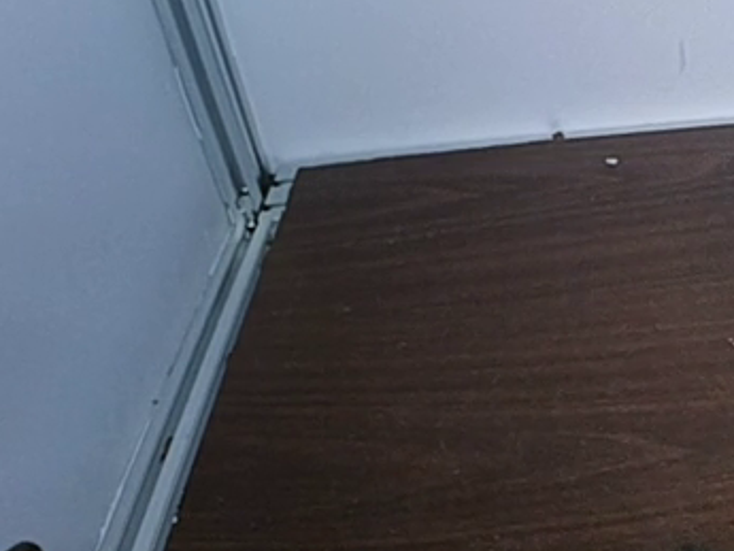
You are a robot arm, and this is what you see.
Question: which one is more distant the surface at (607, 292) or the surface at (290, 188)
Answer: surface at (290, 188)

Question: Find the depth of the surface at (609, 437). Report lengths in cm. Number only.
Answer: 26.3

Question: So how far is the surface at (609, 437) from the surface at (601, 435) (cm)? Number only.
Answer: 0.4

Question: What's the spatial distance between the surface at (607, 292) and the surface at (313, 228) (cm)? Number only.
Answer: 17.5

Question: Can you tell if the surface at (313, 228) is more than 90 centimeters away from the camera? (Y/N)
Answer: N

